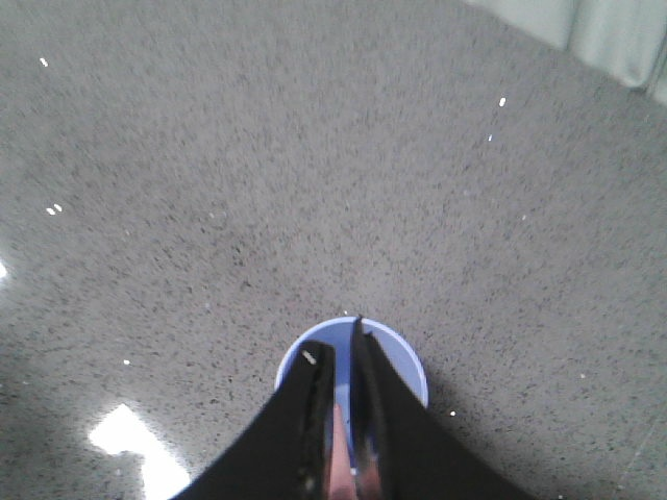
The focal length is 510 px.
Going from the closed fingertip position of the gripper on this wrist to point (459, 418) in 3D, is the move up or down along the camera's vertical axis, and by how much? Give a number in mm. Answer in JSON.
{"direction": "down", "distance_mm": 94}

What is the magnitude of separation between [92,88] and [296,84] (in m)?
0.203

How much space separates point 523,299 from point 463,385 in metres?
0.087

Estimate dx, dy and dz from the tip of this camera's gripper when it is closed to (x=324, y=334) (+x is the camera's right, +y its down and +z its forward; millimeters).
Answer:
(-6, 23, 172)

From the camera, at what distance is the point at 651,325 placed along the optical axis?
0.393m

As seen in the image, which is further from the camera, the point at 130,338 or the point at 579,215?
the point at 579,215

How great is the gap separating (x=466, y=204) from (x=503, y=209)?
0.105 feet

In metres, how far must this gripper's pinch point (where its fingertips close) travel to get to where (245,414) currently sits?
0.272

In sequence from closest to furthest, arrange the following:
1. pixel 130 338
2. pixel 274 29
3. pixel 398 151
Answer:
1. pixel 130 338
2. pixel 398 151
3. pixel 274 29

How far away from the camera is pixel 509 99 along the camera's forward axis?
50.4cm

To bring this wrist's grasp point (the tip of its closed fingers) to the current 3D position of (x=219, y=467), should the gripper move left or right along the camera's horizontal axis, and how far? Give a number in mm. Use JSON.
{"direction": "left", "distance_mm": 18}

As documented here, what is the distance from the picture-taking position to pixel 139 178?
46.2cm

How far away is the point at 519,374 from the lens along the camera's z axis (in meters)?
0.376

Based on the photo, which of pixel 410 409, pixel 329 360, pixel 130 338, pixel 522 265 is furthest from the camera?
pixel 522 265

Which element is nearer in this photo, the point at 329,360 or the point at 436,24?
the point at 329,360

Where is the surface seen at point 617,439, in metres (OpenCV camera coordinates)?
(0.196, 0.137, 0.354)

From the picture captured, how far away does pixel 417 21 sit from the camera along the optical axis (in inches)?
22.05

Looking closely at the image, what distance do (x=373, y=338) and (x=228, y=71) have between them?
46.6 cm

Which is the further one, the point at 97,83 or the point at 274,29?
the point at 274,29

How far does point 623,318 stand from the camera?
39.6 centimetres

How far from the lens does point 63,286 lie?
41.3cm

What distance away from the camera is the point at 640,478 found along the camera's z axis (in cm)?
34.1

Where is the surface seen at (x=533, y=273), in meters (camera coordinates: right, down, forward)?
(0.163, 0.029, 0.415)

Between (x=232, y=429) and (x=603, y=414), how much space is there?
0.850ft

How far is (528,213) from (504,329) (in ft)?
0.362

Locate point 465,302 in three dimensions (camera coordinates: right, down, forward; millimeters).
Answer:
(106, 51, 403)

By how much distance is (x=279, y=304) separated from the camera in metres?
0.403
